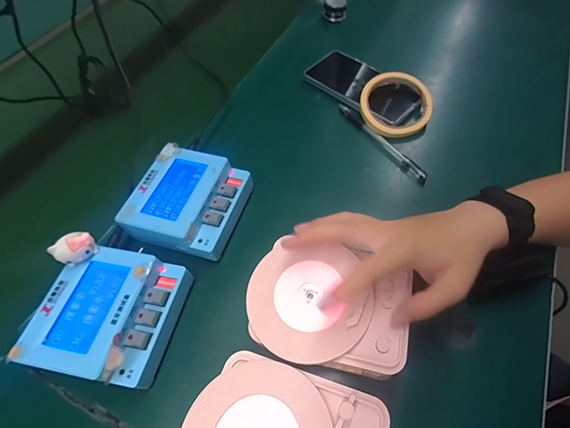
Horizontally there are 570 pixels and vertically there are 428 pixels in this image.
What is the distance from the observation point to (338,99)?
0.446m

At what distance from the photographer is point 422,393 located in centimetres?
25.8

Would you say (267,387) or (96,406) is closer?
(267,387)

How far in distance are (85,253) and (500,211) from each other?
0.353m

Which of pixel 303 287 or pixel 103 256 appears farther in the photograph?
pixel 103 256

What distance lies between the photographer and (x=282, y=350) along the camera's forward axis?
0.243 m

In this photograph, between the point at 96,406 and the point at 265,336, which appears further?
the point at 96,406

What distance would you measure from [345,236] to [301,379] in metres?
0.109

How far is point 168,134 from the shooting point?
0.529m

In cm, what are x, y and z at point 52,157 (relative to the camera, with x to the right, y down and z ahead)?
(-33.3, -8.2, 50.3)

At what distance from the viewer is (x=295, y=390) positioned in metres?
0.228

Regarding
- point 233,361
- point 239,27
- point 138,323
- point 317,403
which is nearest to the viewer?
point 317,403

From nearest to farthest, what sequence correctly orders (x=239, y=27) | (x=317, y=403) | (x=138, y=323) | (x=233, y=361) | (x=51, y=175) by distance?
1. (x=317, y=403)
2. (x=233, y=361)
3. (x=138, y=323)
4. (x=51, y=175)
5. (x=239, y=27)

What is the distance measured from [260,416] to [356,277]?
0.380 feet

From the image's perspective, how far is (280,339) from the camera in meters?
0.247

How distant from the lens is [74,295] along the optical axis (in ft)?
0.952

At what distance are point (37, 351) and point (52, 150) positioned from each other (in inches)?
13.49

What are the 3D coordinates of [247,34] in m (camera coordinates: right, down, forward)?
(-0.064, -0.321, 0.584)

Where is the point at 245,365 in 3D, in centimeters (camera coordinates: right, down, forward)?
(-2.8, 11.2, 24.1)

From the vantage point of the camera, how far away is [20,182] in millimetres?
486

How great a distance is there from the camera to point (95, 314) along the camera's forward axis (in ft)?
0.919

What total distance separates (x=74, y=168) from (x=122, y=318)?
0.328m

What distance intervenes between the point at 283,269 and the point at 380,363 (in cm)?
10.5
